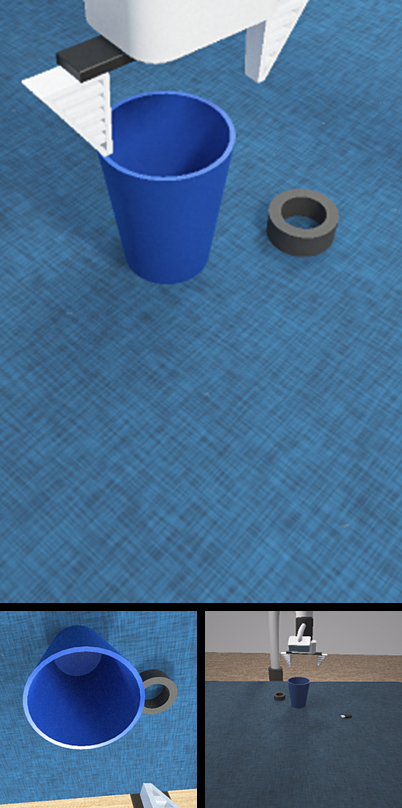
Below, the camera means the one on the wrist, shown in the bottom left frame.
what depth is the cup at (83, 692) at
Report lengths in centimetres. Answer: Roughly 22.4 centimetres from the viewpoint.
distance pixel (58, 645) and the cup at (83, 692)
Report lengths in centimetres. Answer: roughly 8.2 centimetres
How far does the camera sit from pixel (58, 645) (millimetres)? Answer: Looks like 148 millimetres.
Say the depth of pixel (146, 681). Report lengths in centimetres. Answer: 24.5 centimetres or so.
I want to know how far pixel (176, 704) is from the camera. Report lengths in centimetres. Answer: That's 29.1 centimetres.
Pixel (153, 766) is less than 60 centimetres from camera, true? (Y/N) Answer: Y.
